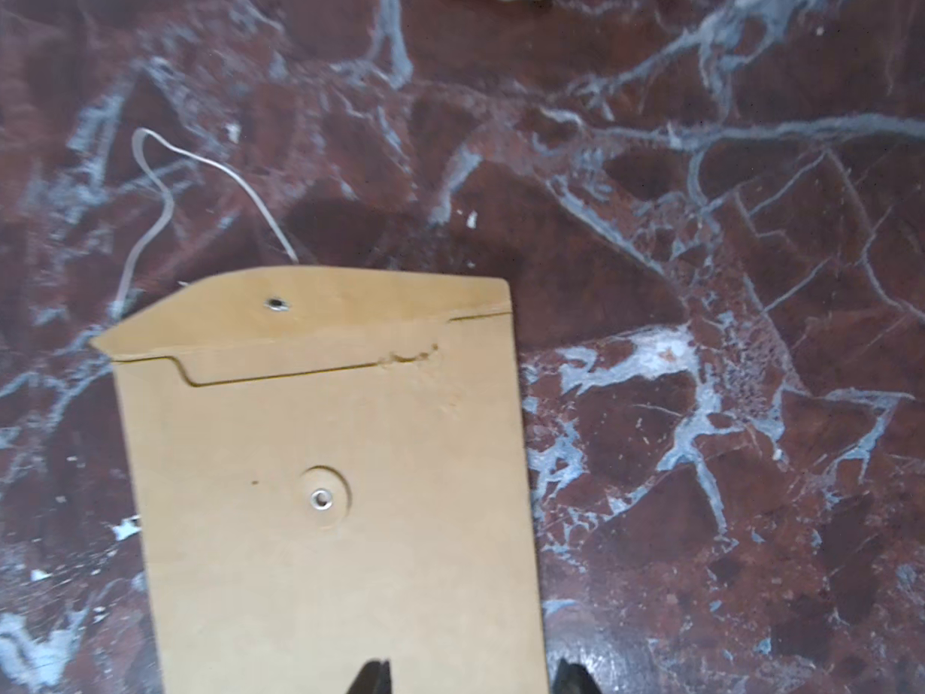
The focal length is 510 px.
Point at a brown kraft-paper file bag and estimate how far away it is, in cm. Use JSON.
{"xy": [313, 386], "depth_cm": 21.0}
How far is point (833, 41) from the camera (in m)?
0.178
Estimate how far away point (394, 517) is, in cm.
21.1
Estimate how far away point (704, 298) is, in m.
0.190
